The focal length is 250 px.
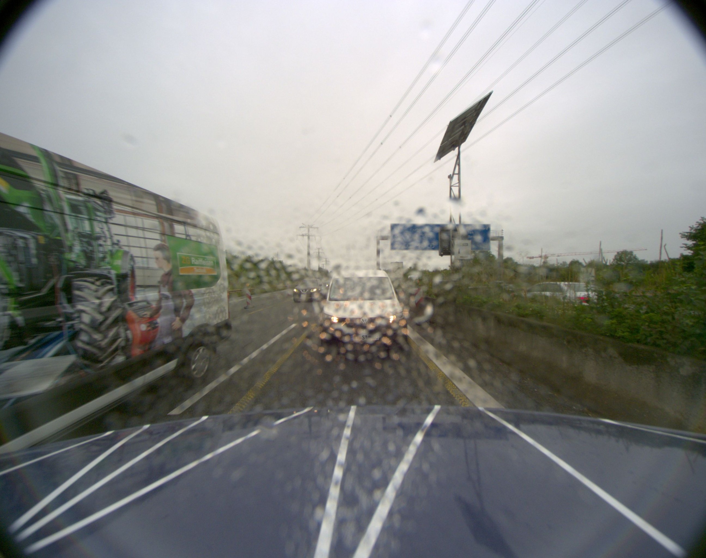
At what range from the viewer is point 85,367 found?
6.97 ft

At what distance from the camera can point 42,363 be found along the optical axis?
1.85 metres

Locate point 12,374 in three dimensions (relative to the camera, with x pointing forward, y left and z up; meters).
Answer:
(1.69, 2.34, -0.63)

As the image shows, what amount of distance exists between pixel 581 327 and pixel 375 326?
2.87 meters

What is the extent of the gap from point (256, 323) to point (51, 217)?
8301mm

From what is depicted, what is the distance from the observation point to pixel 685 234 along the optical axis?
25.9m

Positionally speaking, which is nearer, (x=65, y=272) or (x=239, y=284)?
(x=65, y=272)

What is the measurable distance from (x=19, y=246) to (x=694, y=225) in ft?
151

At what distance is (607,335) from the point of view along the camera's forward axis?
9.66 feet

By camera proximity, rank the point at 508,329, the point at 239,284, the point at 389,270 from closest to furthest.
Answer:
the point at 508,329 < the point at 389,270 < the point at 239,284

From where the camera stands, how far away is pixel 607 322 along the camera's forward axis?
3.06 metres

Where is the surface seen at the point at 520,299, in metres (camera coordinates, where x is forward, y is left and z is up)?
(6.16, -4.14, -0.45)

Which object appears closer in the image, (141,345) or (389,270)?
(141,345)

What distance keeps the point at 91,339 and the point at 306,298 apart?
15.4 meters

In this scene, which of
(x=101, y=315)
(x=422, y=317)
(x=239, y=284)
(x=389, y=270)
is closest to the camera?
(x=101, y=315)

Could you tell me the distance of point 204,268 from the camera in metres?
3.96

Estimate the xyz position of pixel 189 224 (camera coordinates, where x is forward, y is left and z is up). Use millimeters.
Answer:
(3765, 2508, 870)

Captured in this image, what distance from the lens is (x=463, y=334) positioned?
602 centimetres

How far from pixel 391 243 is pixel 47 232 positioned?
3909cm

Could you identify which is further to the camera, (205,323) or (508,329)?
(508,329)

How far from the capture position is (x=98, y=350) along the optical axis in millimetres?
2279

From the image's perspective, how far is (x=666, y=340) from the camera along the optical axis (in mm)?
2216

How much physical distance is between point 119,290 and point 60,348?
2.23ft
